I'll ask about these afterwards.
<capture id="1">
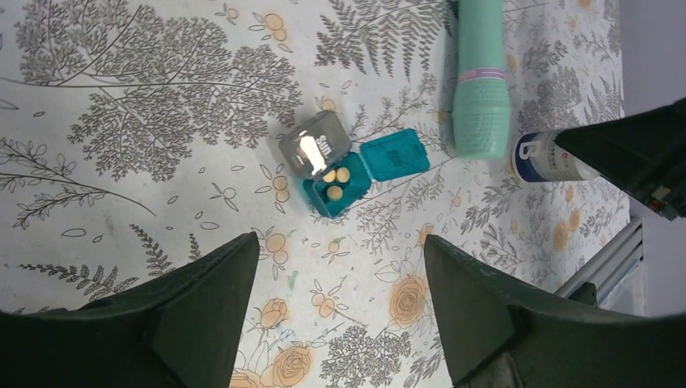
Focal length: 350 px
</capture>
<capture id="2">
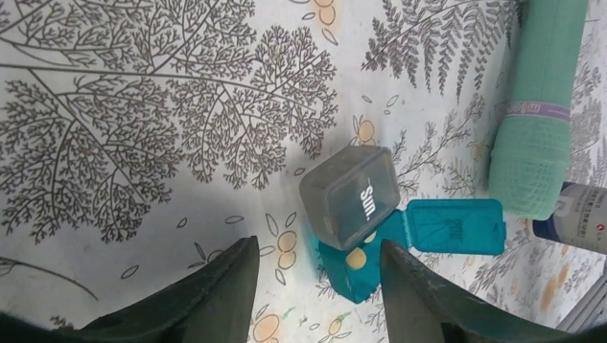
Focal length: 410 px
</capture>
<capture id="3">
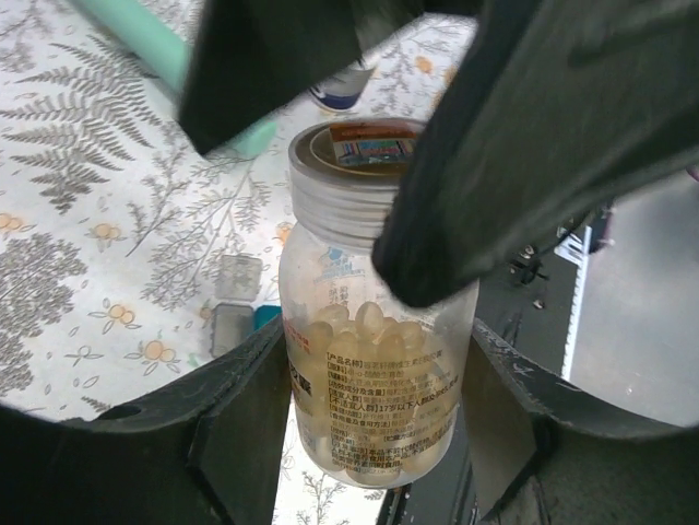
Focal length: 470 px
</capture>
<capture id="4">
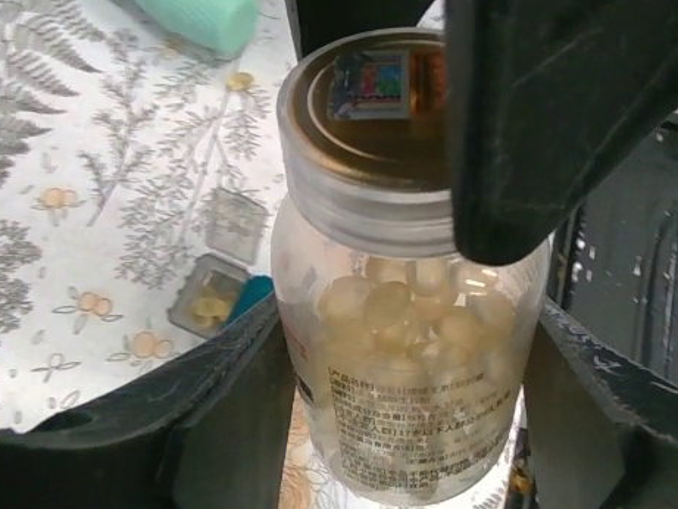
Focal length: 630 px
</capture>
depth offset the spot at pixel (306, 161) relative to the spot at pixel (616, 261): -259 mm
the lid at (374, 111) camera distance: 94 mm
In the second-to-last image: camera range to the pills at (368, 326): 100 mm
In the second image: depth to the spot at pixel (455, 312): 78 mm
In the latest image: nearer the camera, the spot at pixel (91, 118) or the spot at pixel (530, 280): the spot at pixel (530, 280)
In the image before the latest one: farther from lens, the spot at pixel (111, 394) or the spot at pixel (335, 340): the spot at pixel (111, 394)
